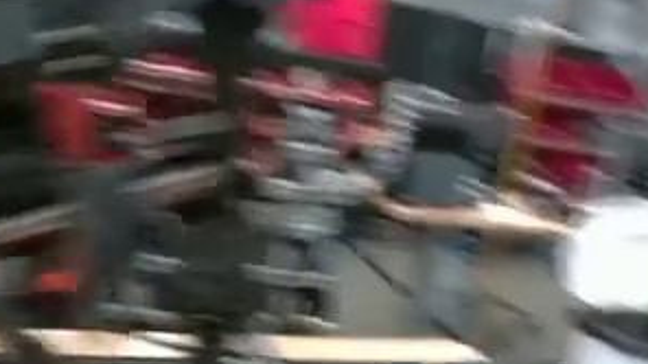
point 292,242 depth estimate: 2.40m
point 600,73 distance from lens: 4.60m
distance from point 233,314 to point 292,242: 1.67m
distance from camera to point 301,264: 2.42m
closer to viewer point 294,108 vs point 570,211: point 294,108
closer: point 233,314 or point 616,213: point 233,314
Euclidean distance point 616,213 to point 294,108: 1.08m
